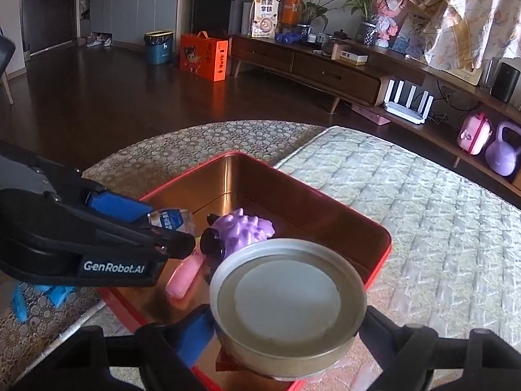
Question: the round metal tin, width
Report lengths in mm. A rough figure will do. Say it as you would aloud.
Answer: Sixty-five millimetres.

